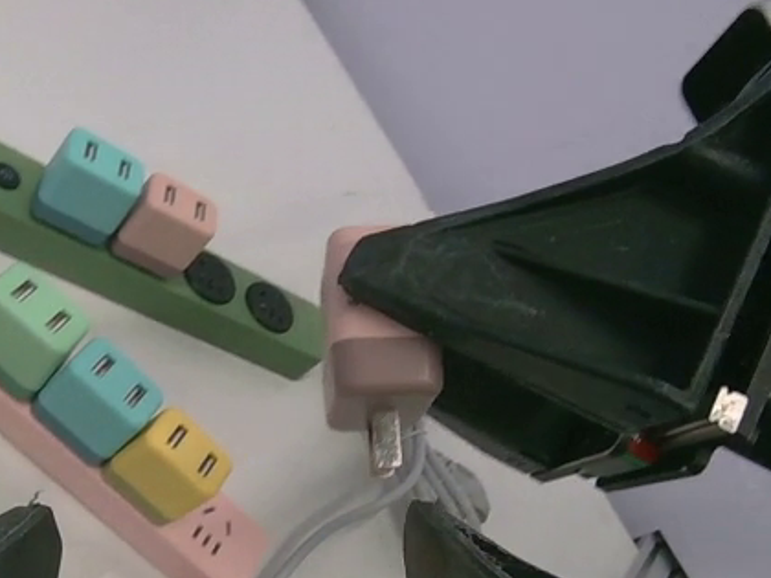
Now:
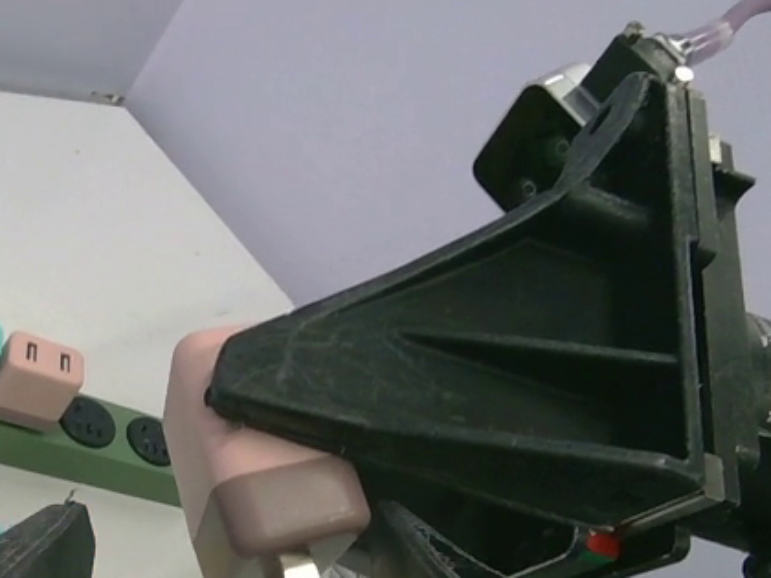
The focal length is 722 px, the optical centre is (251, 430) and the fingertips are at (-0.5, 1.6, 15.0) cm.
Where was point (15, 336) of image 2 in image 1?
[155, 177]
